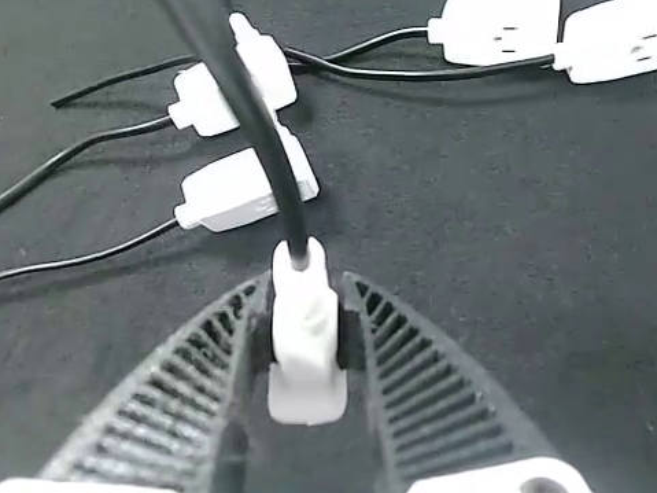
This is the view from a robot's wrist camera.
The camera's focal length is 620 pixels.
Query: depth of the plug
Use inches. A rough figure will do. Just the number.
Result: 5
